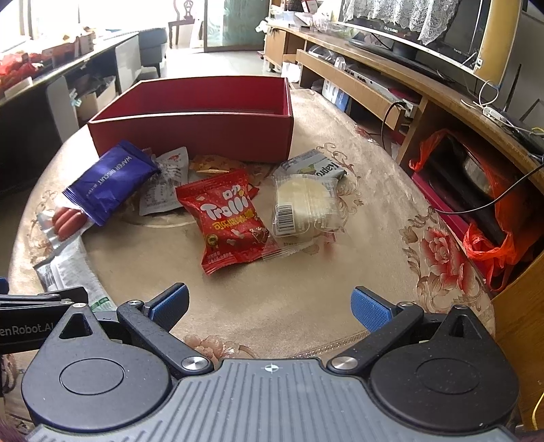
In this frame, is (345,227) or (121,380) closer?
(121,380)

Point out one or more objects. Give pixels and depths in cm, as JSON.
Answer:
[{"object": "long silver pack", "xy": [68, 272], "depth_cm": 17.3}, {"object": "wooden TV bench", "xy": [442, 102], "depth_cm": 36.4}, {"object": "white sachet", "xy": [165, 184], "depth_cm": 25.8}, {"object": "table", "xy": [340, 272], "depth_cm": 23.0}, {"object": "red Trolli bag", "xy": [228, 221], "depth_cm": 23.2}, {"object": "open red box", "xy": [204, 126], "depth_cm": 27.2}]

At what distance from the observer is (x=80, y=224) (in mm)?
223

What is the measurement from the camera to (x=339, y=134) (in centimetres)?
39.1

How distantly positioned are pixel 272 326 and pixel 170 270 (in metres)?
0.104

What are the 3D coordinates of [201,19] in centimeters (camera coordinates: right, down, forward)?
(-80.3, -237.7, 205.3)

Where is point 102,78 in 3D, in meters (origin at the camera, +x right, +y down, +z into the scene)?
(-0.719, -0.641, 0.749)

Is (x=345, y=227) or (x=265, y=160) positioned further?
(x=265, y=160)

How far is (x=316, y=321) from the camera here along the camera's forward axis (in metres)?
0.199

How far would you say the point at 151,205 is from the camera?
255 mm

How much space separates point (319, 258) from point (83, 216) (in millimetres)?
263

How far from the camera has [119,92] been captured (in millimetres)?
889

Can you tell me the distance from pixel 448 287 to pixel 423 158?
363 millimetres

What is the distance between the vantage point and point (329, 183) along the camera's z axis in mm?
249

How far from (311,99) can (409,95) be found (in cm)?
25.5

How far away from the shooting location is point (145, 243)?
0.756ft

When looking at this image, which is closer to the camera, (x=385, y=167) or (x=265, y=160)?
(x=265, y=160)

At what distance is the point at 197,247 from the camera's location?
0.235 metres
